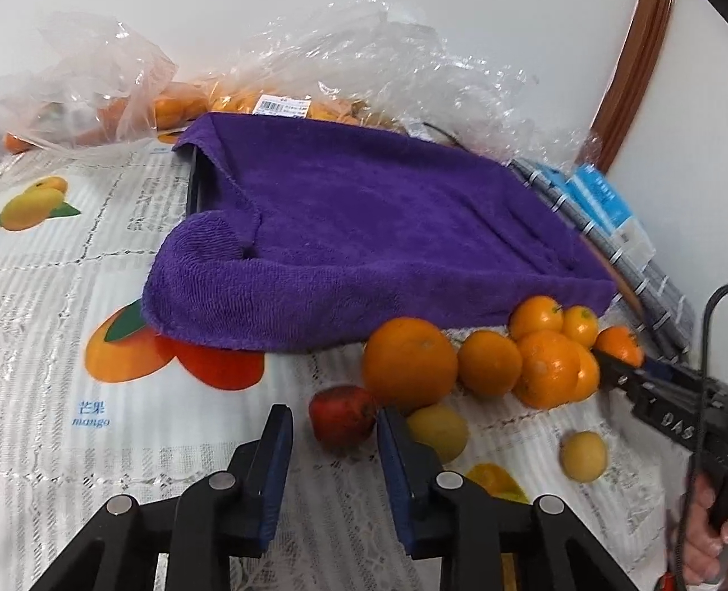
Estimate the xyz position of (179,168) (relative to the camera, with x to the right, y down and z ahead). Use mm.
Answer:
(-143, -105, 234)

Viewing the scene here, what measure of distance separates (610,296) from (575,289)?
0.259ft

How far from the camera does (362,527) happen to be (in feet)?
0.331

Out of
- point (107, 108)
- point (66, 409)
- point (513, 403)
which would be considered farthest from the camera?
point (107, 108)

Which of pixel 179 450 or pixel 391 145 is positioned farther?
pixel 391 145

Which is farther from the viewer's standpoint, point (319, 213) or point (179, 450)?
point (319, 213)

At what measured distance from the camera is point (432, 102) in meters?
0.413

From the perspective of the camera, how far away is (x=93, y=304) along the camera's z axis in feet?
0.418

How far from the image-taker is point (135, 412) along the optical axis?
10.3cm

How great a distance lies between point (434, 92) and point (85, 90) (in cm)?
41.2

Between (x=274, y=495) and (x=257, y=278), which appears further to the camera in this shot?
(x=257, y=278)

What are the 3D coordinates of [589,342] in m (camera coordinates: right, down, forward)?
(0.152, 0.027, 0.195)

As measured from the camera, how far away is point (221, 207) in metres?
0.189

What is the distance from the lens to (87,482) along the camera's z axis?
3.04 inches

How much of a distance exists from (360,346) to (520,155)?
446 mm

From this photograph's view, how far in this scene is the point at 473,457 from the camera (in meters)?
0.135

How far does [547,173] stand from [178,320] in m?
0.452

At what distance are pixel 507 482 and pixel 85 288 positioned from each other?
0.224m

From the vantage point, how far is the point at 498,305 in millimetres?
182

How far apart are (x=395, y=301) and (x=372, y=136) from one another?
0.220 m

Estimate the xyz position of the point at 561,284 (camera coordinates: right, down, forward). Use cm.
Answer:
(13.0, -1.0, 20.1)

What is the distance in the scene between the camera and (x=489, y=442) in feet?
0.470

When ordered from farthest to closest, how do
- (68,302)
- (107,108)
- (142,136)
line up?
(142,136) > (107,108) > (68,302)
